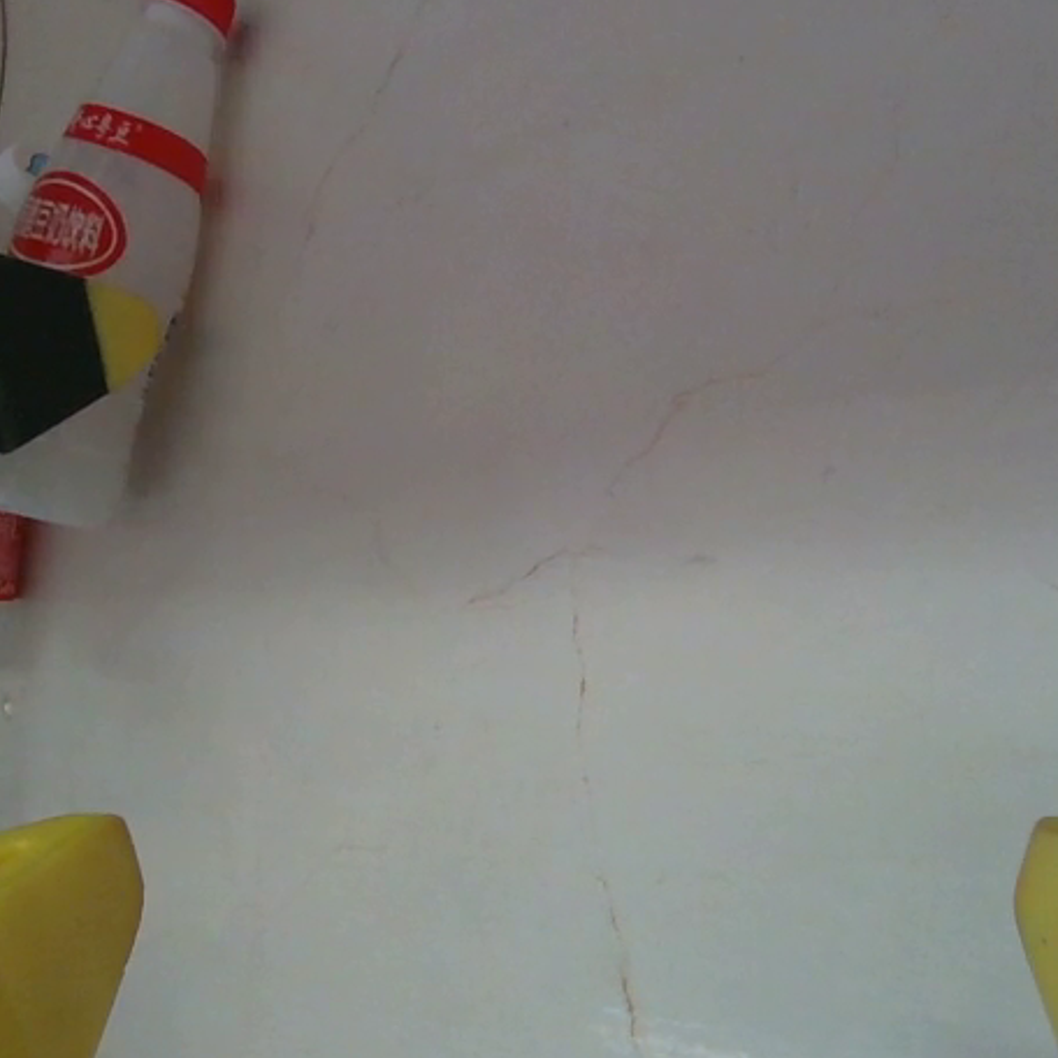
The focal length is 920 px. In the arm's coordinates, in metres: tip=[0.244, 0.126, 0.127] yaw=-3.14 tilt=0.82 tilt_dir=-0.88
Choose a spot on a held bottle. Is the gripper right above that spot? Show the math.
Held bottle: at (107, 191)
Where the gripper would land: (888, 763)
Gap right in the picture ≈ -0.240 m
Gap up in the picture ≈ 0.176 m
Picture right, in the arm's axes = (cos(yaw), sin(yaw)) = (cos(-3.14), sin(-3.14)) = (-1.000, -0.002)
Picture up, in the arm's axes = (-sin(yaw), cos(yaw)) = (0.002, -1.000)
Move = gap right × picture right + gap up × picture up = -0.240 × (-1.000, -0.002) + 0.176 × (0.002, -1.000) = (0.240, -0.176) m
New position = tip + move = (0.244, 0.126) + (0.240, -0.176) = (0.484, -0.050) m
Distance to move = √(0.240² + (-0.176)²) = 0.298 m
Lined up (within 0.02 m)? 0.298 ≥ 0.02, so no
